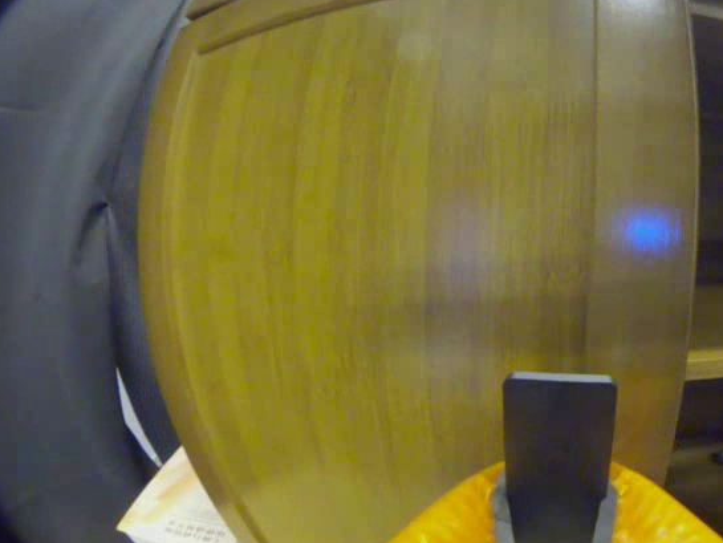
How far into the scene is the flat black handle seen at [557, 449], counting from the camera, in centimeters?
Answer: 10.3
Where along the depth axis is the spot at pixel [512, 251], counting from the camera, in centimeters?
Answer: 15.2
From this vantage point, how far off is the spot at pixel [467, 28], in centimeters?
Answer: 14.9
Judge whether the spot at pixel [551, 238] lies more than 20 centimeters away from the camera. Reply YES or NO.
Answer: NO
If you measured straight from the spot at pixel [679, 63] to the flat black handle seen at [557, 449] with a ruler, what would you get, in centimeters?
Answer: 16.2
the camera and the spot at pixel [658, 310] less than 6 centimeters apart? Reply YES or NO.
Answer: NO
